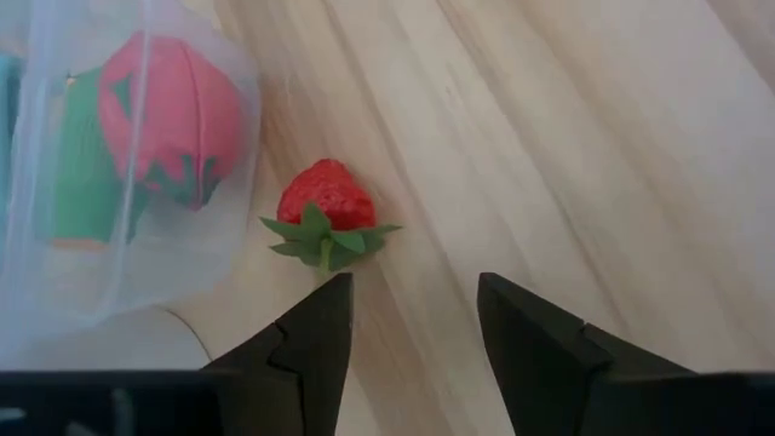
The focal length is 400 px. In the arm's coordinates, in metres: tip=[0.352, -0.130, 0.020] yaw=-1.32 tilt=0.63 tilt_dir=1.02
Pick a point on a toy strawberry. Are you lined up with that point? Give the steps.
Toy strawberry: pixel (327, 225)
Where the gripper would land if it went straight down: (451, 280)
Error right in the picture: about -0.031 m
Error up in the picture: about 0.018 m
Picture right, in the arm's axes = (cos(yaw), sin(yaw)) = (cos(-1.32), sin(-1.32)) = (0.248, -0.969)
Picture up, in the arm's axes = (-sin(yaw), cos(yaw)) = (0.969, 0.248)
Move = error right * picture right + error up * picture up = -0.031 * (0.248, -0.969) + 0.018 * (0.969, 0.248) = (0.010, 0.035) m
Goal = tip + move = (0.352, -0.130) + (0.010, 0.035) = (0.362, -0.095) m
Length of the move = sqrt(0.010^2 + 0.035^2) = 0.036 m
Lined up (within 0.02 m)? 0.036 >= 0.02, so no
